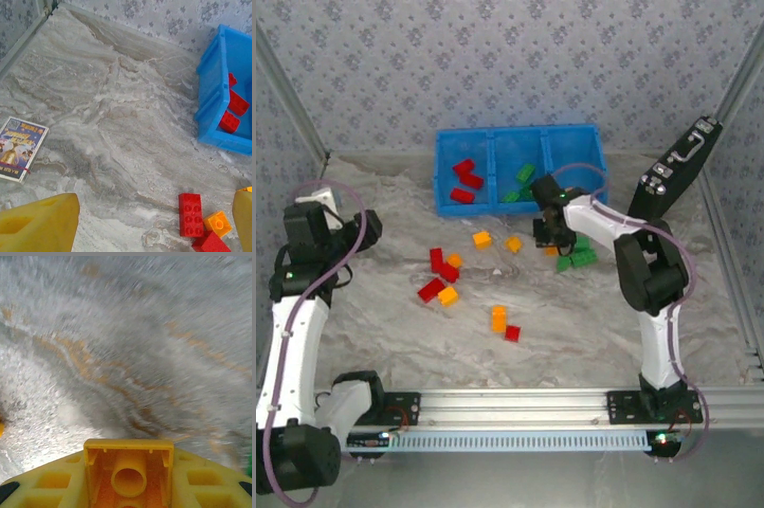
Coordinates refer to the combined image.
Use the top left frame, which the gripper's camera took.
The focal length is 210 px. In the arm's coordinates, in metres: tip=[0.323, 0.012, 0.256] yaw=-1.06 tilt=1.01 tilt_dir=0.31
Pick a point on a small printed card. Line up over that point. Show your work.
Small printed card: at (13, 149)
Spot straight below the gripper: (105, 234)
Offset right in the picture ≈ -0.144 m
Offset up in the picture ≈ 0.103 m
Picture right, in the arm's axes = (cos(yaw), sin(yaw)) = (cos(-1.06), sin(-1.06)) = (0.489, -0.872)
Picture up, in the arm's axes = (-sin(yaw), cos(yaw)) = (0.872, 0.489)
Move = offset right × picture right + offset up × picture up = -0.144 × (0.489, -0.872) + 0.103 × (0.872, 0.489) = (0.019, 0.176) m
Goal = tip + move = (0.323, 0.012) + (0.019, 0.176) = (0.342, 0.188) m
Length of the move = √(0.019² + 0.176²) = 0.177 m
Lined up already (within 0.02 m)? 0.177 ≥ 0.02, so no
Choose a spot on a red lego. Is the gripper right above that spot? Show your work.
Red lego: at (190, 214)
Spot straight below the gripper: (105, 234)
Offset right in the picture ≈ 0.126 m
Offset up in the picture ≈ 0.028 m
Picture right, in the arm's axes = (cos(yaw), sin(yaw)) = (cos(-1.06), sin(-1.06)) = (0.489, -0.872)
Picture up, in the arm's axes = (-sin(yaw), cos(yaw)) = (0.872, 0.489)
Move = offset right × picture right + offset up × picture up = 0.126 × (0.489, -0.872) + 0.028 × (0.872, 0.489) = (0.086, -0.096) m
Goal = tip + move = (0.323, 0.012) + (0.086, -0.096) = (0.409, -0.084) m
Length of the move = √(0.086² + (-0.096)²) = 0.129 m
Lined up (within 0.02 m)? 0.129 ≥ 0.02, so no
